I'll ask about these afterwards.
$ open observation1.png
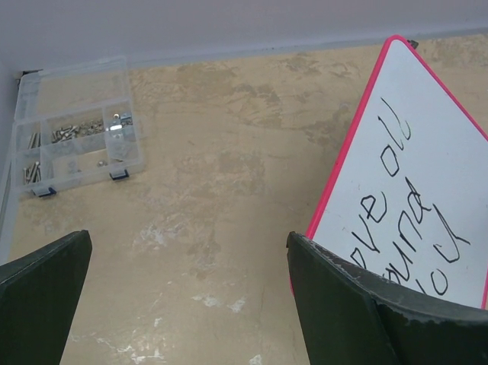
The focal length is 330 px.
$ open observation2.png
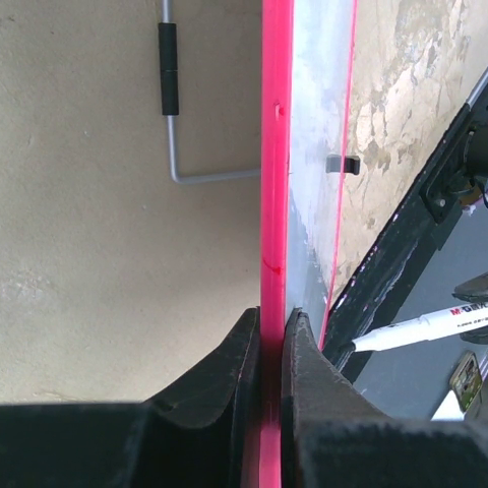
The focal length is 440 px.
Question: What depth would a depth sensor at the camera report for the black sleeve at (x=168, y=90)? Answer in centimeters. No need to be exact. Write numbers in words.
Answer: Twenty-seven centimetres

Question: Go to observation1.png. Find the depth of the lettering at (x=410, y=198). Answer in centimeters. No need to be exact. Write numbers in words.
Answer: Thirty-six centimetres

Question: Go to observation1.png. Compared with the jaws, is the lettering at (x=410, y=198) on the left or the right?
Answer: Right

